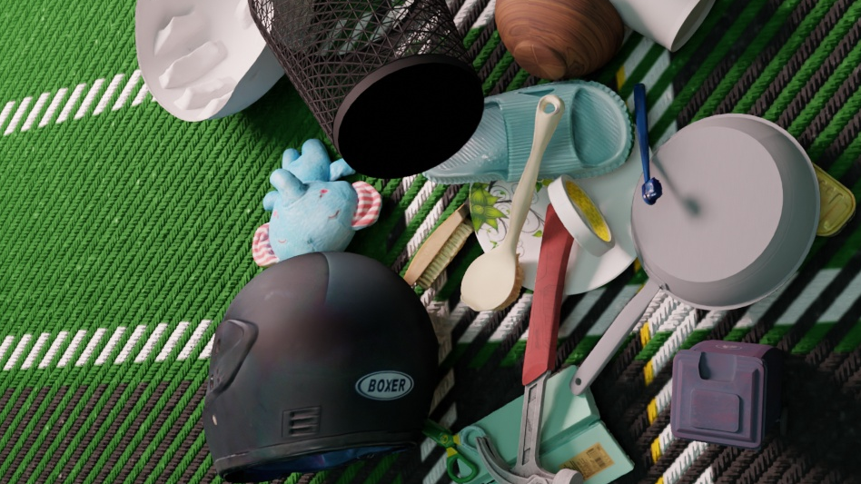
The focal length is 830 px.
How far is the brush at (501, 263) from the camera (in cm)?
88.6
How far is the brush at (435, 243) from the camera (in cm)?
100.7
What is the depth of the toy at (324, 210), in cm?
106.3
